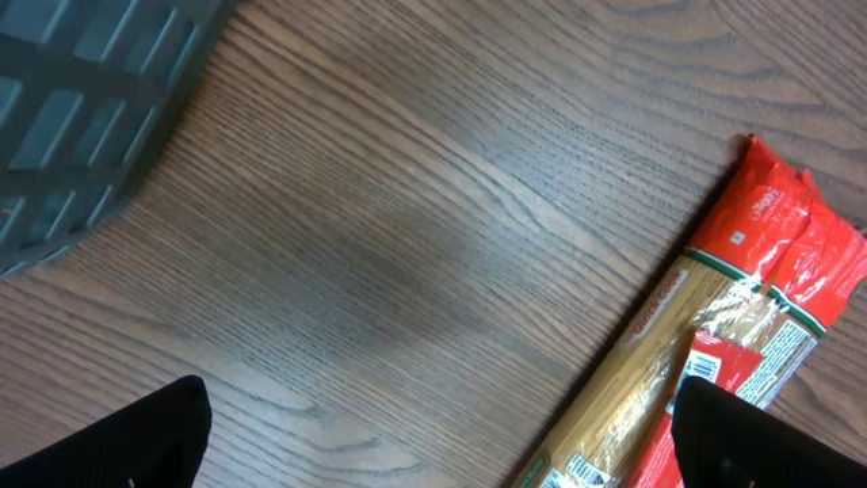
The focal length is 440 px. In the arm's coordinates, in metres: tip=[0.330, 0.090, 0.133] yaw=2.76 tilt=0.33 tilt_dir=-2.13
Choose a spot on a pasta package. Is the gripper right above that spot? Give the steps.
Pasta package: pixel (760, 282)
Where the gripper would land: (418, 272)
Gap right in the image ≈ 0.162 m
Gap up in the image ≈ 0.001 m
Image right, in the arm's axes = (cos(yaw), sin(yaw)) = (cos(2.76), sin(2.76)) = (-0.928, 0.372)
Image up, in the arm's axes = (-sin(yaw), cos(yaw)) = (-0.372, -0.928)
Move = gap right * image right + gap up * image up = 0.162 * (-0.928, 0.372) + 0.001 * (-0.372, -0.928) = (-0.151, 0.059) m
Goal = tip + move = (0.330, 0.090) + (-0.151, 0.059) = (0.179, 0.149) m
Distance to move = sqrt((-0.151)^2 + 0.059^2) = 0.162 m
Lined up (within 0.02 m)? 0.162 >= 0.02, so no
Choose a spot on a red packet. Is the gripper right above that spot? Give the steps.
Red packet: pixel (721, 361)
Where the gripper would land: (418, 272)
Gap right in the image ≈ 0.142 m
Gap up in the image ≈ -0.035 m
Image right, in the arm's axes = (cos(yaw), sin(yaw)) = (cos(2.76), sin(2.76)) = (-0.928, 0.372)
Image up, in the arm's axes = (-sin(yaw), cos(yaw)) = (-0.372, -0.928)
Move = gap right * image right + gap up * image up = 0.142 * (-0.928, 0.372) + (-0.035) * (-0.372, -0.928) = (-0.119, 0.085) m
Goal = tip + move = (0.330, 0.090) + (-0.119, 0.085) = (0.211, 0.175) m
Distance to move = sqrt((-0.119)^2 + 0.085^2) = 0.146 m
Lined up (within 0.02 m)? 0.146 >= 0.02, so no
